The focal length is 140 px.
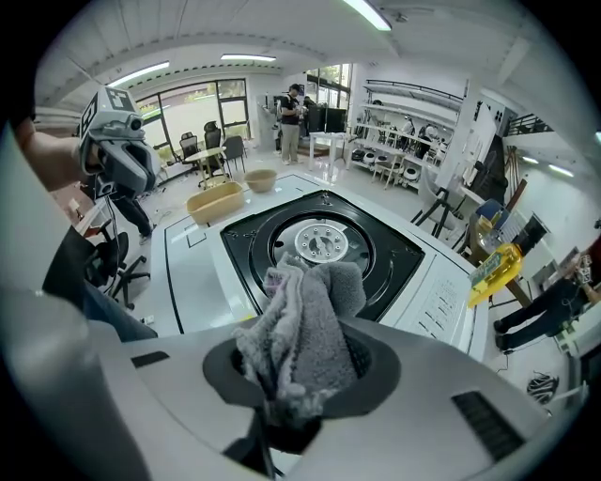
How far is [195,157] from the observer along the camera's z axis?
1.503 meters

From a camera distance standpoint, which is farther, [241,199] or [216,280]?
[241,199]

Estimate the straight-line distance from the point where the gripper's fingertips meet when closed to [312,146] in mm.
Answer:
3212

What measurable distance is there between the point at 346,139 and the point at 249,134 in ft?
12.148

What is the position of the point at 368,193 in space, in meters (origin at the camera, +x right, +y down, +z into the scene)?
(1.129, -0.841, 2.244)

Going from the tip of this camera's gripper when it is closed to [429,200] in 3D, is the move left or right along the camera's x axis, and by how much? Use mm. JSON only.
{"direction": "right", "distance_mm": 1126}

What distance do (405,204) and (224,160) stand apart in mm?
3426

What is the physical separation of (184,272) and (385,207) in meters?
2.371

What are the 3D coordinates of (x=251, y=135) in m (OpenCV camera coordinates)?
(-1.831, -3.808, 4.182)

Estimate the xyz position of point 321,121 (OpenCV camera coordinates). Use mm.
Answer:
(358, -2314, 2215)

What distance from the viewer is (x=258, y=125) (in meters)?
3.616

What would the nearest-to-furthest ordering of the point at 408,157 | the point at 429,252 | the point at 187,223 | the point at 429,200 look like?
1. the point at 429,252
2. the point at 187,223
3. the point at 429,200
4. the point at 408,157

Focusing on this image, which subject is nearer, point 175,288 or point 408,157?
point 175,288

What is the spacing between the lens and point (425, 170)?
1037mm

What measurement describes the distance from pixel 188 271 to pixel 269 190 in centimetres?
33.6

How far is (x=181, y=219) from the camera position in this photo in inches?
14.34

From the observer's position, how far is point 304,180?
522 mm

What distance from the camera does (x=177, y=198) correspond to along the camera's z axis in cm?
225.4

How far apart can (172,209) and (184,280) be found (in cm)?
286.4

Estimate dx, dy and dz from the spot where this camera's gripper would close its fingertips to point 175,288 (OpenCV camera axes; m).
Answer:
(-0.243, 0.037, 0.109)

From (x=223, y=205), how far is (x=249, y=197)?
0.371 feet

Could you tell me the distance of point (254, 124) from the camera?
3731 mm

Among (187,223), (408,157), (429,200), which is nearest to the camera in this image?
(187,223)

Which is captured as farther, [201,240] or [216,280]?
[201,240]

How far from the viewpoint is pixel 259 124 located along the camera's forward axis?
361.4 centimetres

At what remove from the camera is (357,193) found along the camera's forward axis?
2220mm

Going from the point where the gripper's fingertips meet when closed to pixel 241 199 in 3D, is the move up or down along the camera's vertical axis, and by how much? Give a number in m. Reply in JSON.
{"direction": "up", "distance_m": 0.175}
